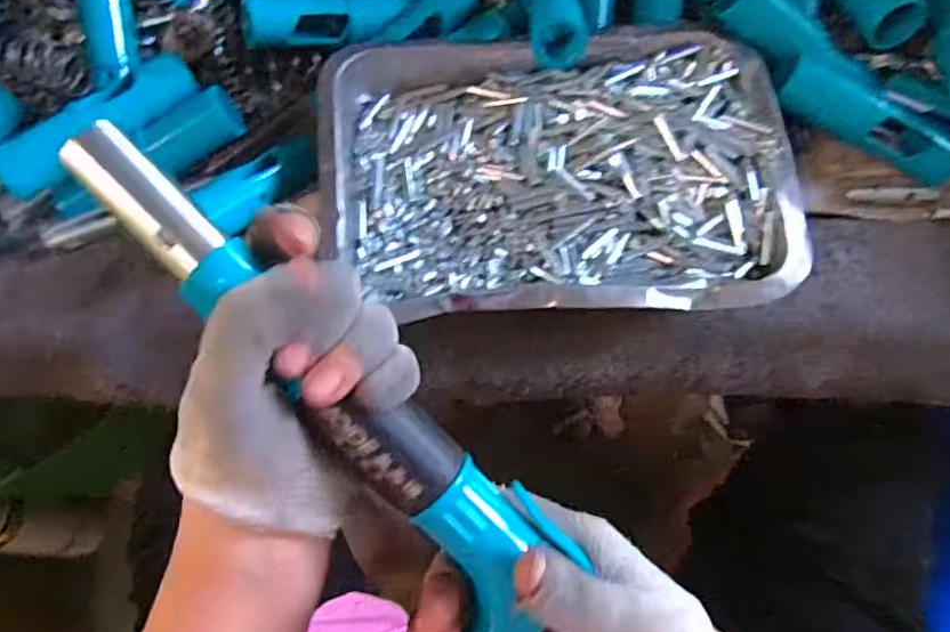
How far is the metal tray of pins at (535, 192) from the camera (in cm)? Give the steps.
Edges: (319, 186), (797, 168)
Real size: about 26.9 cm
Size in pixels = sqrt((797 - 319)^2 + (186 - 168)^2) = 478 px
Focal length: about 640 px
Depth = focal length * real size / size in pixels = 640 * 26.9 / 478 = 36.0 cm
